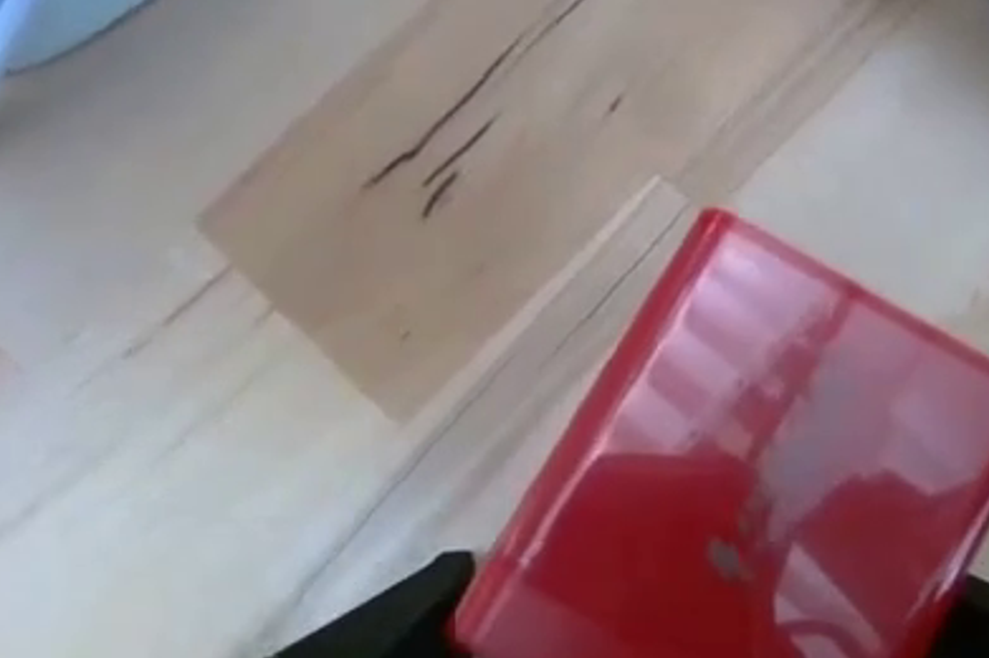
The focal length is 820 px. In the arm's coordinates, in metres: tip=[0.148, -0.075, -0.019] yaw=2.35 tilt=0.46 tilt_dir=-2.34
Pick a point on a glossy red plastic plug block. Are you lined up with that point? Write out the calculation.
Glossy red plastic plug block: pixel (757, 502)
Spot straight below the gripper: (697, 593)
Offset right in the image ≈ 0.004 m
Offset up in the image ≈ 0.011 m
Image right, in the arm's axes = (cos(yaw), sin(yaw)) = (cos(2.35), sin(2.35)) = (-0.703, 0.711)
Image up, in the arm's axes = (-sin(yaw), cos(yaw)) = (-0.711, -0.703)
Move = offset right · image right + offset up · image up = 0.004 · (-0.703, 0.711) + 0.011 · (-0.711, -0.703) = (-0.011, -0.005) m
Goal = tip + move = (0.148, -0.075) + (-0.011, -0.005) = (0.137, -0.080) m
Distance to move = √((-0.011)² + (-0.005)²) = 0.012 m
Lined up (within 0.02 m)? 0.012 < 0.02, so yes
